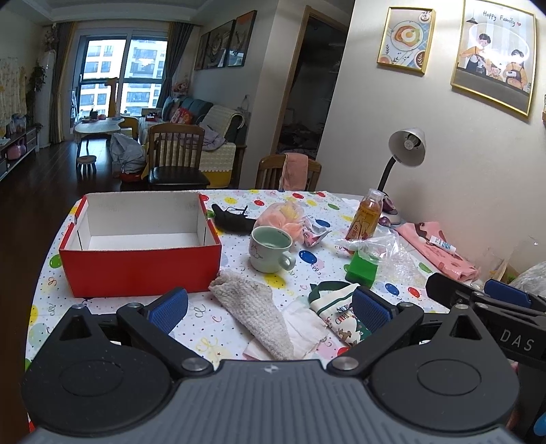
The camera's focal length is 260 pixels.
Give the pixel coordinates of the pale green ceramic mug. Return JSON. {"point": [269, 249]}
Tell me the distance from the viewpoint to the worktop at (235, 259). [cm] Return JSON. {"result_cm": 55.2}
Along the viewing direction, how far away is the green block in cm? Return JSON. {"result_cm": 56.3}
